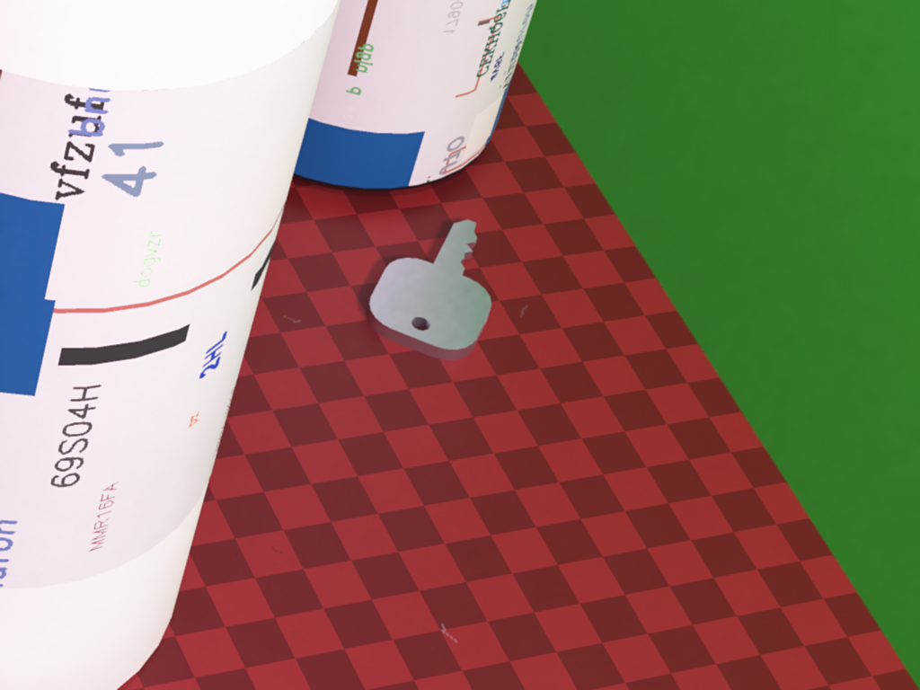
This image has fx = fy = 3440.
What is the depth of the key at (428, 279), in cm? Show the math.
Actual size ~ 2.3 cm
Edges: (389, 264), (490, 304)
Size in the image = sqrt((490 - 389)**2 + (304 - 264)**2) = 109 px
Distance from the camera = focal length * actual size / size in the image = 3440 * 2.3 / 109 = 72.6 cm
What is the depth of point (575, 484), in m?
0.707
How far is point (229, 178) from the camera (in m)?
0.546
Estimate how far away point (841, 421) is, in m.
0.970
